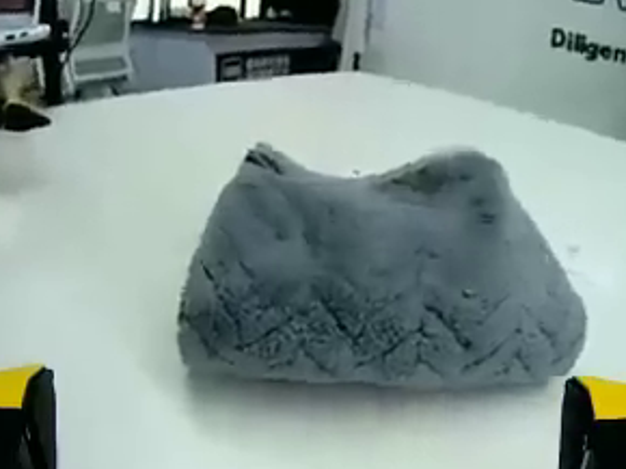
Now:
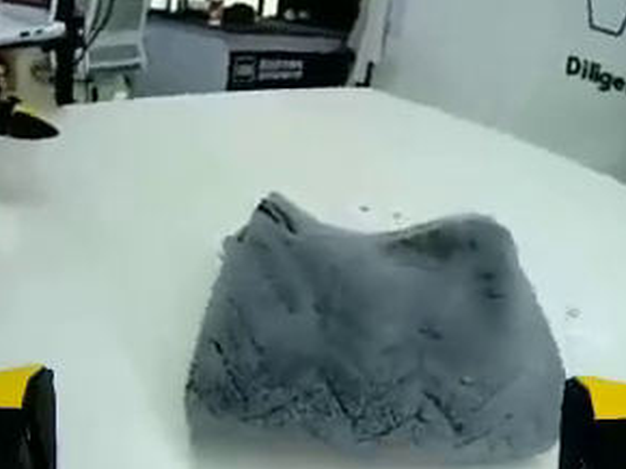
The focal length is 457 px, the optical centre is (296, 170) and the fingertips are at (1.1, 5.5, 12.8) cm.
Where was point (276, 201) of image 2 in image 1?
[263, 151]
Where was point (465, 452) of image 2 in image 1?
[475, 375]
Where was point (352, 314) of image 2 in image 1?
[345, 243]
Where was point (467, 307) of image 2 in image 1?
[463, 232]
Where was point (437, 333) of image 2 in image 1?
[433, 253]
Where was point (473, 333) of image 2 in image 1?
[472, 254]
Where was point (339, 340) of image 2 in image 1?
[333, 265]
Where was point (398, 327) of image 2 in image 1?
[393, 253]
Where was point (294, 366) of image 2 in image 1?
[286, 285]
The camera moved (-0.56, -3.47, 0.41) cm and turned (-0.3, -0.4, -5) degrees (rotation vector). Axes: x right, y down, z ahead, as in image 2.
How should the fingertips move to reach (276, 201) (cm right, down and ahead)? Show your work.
In image 1: (263, 151)
Lens distortion: small
Without the rotation = (263, 151) rotated by (0.3, 0.4, 5) degrees = (268, 146)
Parallax in y = 146 - 201 = -55 px
Pixels from centre = 146 - 170 = -24 px
Depth = (focal length * move down - pixels from centre * move ahead) / parallax = (457 * (-3.47) - (-24) * 0.41) / (-55) = (-1585.79 - (-9.84)) / (-55) = -1575.95 / (-55) = 28.7 cm
Right of the camera = (x - centre x) * depth / focal length = (276 - 296) * 28.7 / 457 = -1.3 cm
Down from the camera = (y - centre y) * depth / focal length = (201 - 170) * 28.7 / 457 = 1.9 cm
Offset = (right, down, depth) - fingertips = (-1.3, 1.9, 28.7) - (1.1, 5.5, 12.8) = (-2.4, -3.6, 15.9) cm
Between the fingers? no
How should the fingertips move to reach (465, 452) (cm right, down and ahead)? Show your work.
In image 1: (475, 375)
Lens distortion: too large to triangulate
Depth ≈ 17.2 cm
Right of the camera ≈ 7.8 cm
Down from the camera ≈ 13.1 cm
Offset = (right, down, depth) - fingertips = (7.8, 13.1, 17.2) - (1.1, 5.5, 12.8) = (6.7, 7.6, 4.4) cm
Between the fingers? no
